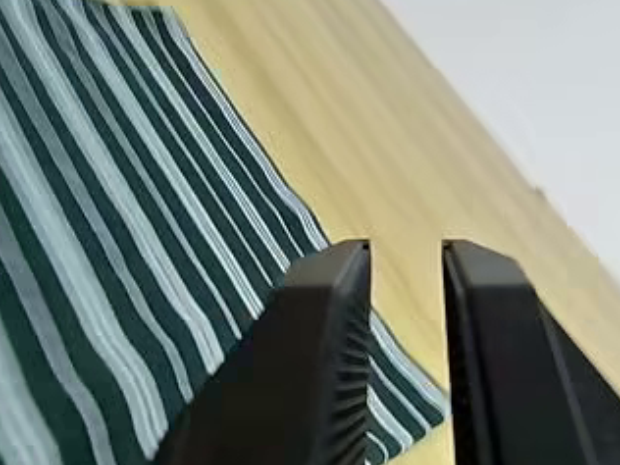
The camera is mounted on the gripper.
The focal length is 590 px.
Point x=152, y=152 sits 304 millimetres from the camera.
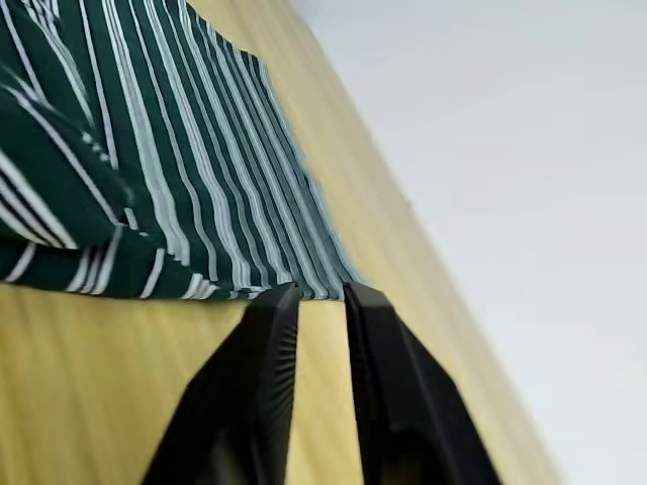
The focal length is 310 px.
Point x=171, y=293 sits 143 millimetres from the camera.
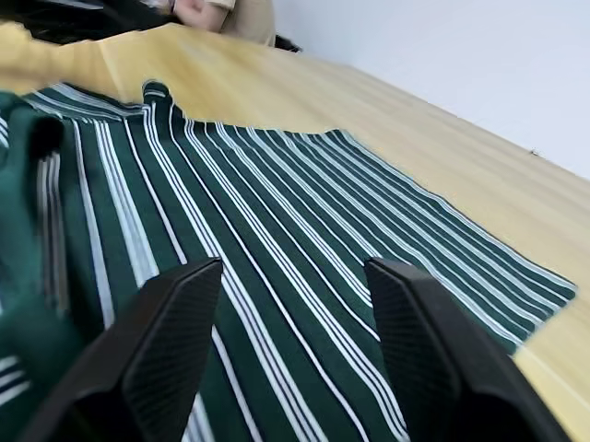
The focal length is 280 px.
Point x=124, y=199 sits 182 millimetres from the camera.
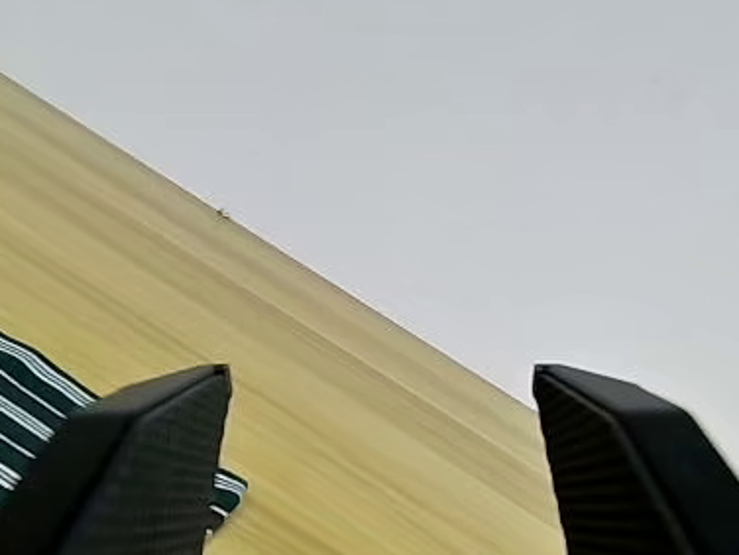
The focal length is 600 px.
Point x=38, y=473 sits 65 millimetres from the camera.
